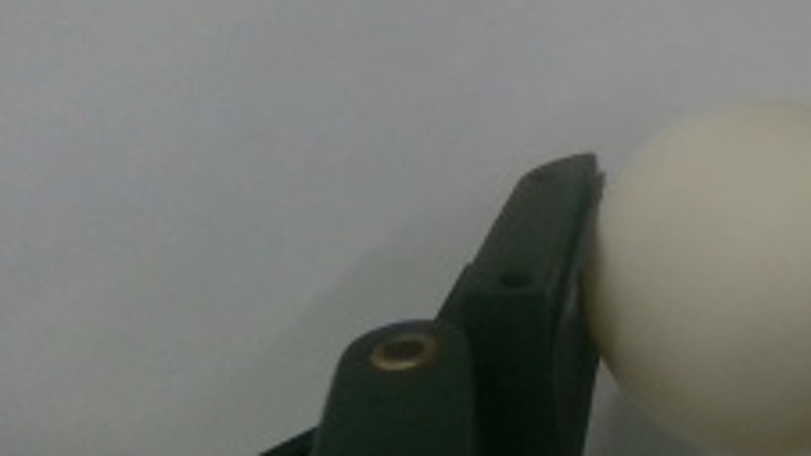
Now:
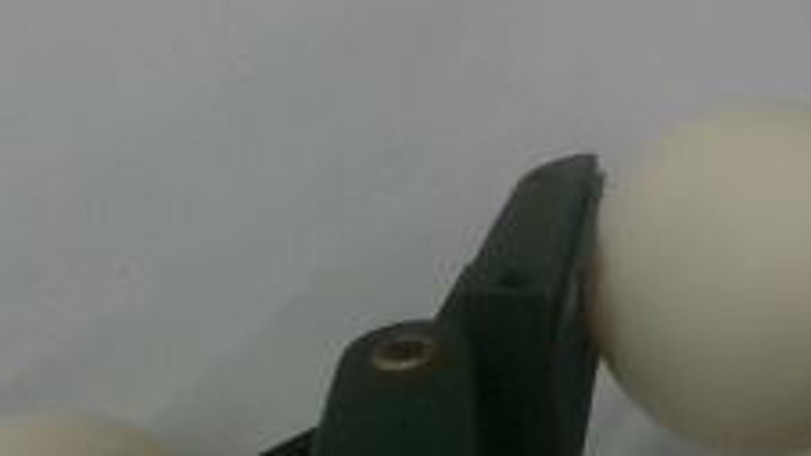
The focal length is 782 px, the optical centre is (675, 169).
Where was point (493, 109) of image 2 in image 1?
[394, 85]
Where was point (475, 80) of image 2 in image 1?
[374, 52]
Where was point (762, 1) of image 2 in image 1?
out of view
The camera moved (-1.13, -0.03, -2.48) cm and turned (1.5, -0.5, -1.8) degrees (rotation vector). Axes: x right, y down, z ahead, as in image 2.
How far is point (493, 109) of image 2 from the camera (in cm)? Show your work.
Match in image 1: (394, 85)
Lens distortion: small
Corrected for the turn = (394, 85) rotated by (-1.5, 0.5, 1.8) degrees = (405, 97)
Parallax in x = 405 - 493 = -88 px
Pixels from centre = 405 - 675 = -270 px
Depth = (focal length · move right - pixels from centre · move ahead) / parallax = (782 · (-1.13) - (-270) · (-2.48)) / (-88) = (-883.66 - 669.6) / (-88) = -1553.26 / (-88) = 17.7 cm
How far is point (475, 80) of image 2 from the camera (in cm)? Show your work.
Match in image 1: (374, 52)
Lens distortion: small
Corrected for the turn = (374, 52) rotated by (-1.5, 0.5, 1.8) degrees = (386, 64)
Parallax in x = 386 - 475 = -89 px
Pixels from centre = 386 - 675 = -289 px
Depth = (focal length · move right - pixels from centre · move ahead) / parallax = (782 · (-1.13) - (-289) · (-2.48)) / (-89) = (-883.66 - 716.72) / (-89) = -1600.38 / (-89) = 18.0 cm
